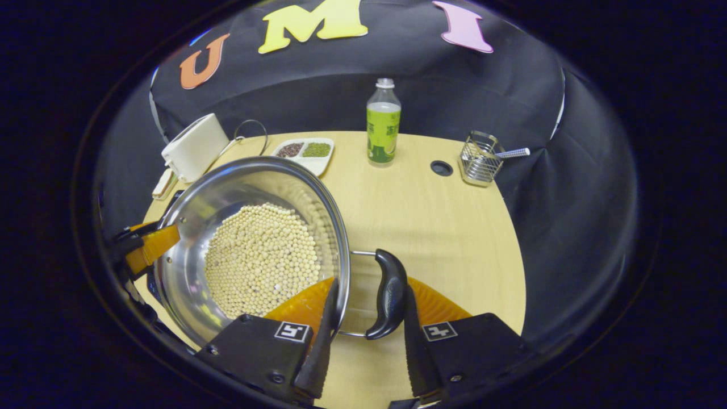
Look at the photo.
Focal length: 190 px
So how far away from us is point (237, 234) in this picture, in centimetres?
21 cm.
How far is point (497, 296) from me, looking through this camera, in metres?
0.22 m.
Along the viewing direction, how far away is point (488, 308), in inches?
8 in.
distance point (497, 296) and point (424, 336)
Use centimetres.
28 cm.
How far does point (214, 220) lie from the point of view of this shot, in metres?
0.21 m.
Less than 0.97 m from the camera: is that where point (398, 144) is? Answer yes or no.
Yes.
